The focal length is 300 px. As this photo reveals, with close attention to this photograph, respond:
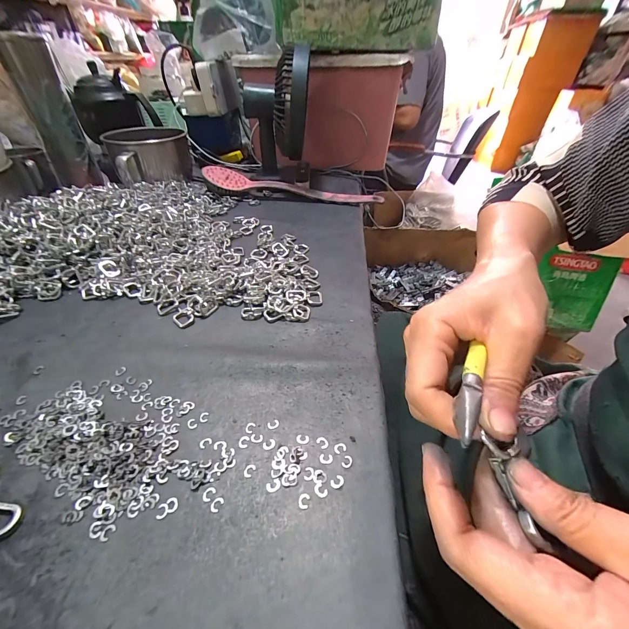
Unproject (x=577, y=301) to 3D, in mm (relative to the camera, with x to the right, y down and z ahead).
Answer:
(658, -32, 758)

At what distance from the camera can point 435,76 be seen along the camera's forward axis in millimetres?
1203

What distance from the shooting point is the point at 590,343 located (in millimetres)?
1201

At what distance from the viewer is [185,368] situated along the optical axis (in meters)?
0.249

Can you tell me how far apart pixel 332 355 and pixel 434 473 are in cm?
13.1

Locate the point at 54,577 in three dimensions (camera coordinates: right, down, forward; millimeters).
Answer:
(-130, 131, 151)

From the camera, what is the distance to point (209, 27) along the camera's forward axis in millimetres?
568

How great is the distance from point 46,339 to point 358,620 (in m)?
0.328

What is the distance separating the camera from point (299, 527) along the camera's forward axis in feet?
0.551

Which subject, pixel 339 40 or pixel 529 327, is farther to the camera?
pixel 339 40

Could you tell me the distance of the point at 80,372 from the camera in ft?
0.817

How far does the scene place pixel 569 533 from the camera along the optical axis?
122 millimetres

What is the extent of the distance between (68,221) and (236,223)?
208 millimetres

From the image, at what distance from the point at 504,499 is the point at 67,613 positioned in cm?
21.1

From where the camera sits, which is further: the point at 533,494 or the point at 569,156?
the point at 569,156

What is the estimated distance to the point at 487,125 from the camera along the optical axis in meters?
1.233

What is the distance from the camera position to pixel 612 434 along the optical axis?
207 mm

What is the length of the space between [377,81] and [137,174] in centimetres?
47.7

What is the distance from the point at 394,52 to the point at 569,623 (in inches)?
29.65

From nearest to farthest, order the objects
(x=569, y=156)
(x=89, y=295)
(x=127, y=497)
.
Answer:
1. (x=127, y=497)
2. (x=569, y=156)
3. (x=89, y=295)

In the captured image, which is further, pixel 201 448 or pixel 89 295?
pixel 89 295

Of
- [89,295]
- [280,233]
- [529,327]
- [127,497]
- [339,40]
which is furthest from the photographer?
[339,40]

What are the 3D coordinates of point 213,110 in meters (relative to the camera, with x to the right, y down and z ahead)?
(-0.206, -0.416, 0.619)
